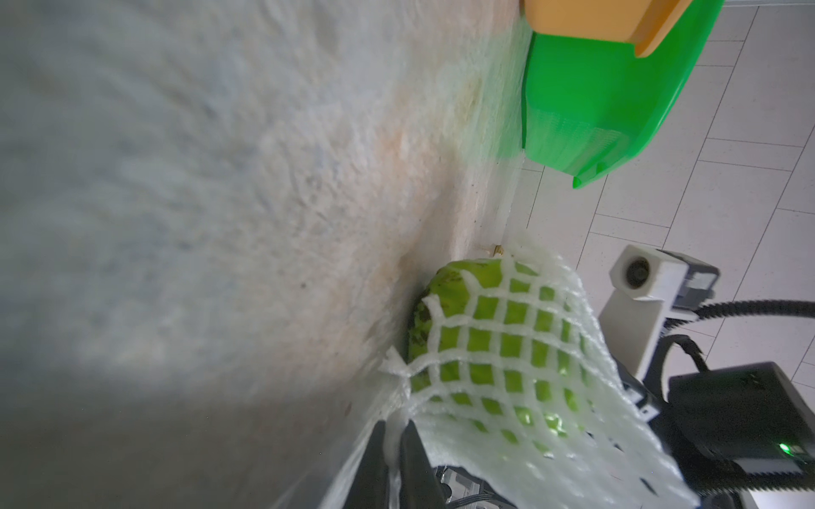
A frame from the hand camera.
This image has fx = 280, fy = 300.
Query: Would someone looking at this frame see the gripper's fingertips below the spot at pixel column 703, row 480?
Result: no
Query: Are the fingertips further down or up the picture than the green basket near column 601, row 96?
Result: down
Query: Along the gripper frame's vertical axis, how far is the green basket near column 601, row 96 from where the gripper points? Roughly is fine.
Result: up: 0.10 meters
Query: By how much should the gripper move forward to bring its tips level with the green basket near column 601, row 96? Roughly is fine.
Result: 0.17 meters
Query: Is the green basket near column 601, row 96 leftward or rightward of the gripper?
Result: right
